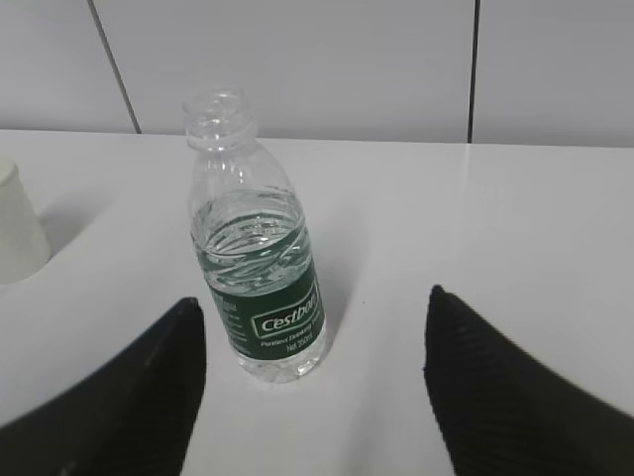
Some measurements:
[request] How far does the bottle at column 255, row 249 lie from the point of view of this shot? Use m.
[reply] 0.238 metres
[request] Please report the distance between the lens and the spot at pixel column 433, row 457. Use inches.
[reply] 9.9 inches
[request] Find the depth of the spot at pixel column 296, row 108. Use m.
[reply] 0.551 metres
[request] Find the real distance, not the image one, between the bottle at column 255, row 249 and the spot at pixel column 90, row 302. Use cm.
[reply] 21.3 centimetres
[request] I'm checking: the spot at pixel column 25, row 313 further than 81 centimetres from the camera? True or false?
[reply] False
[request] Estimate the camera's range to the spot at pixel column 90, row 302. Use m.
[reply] 0.384 metres
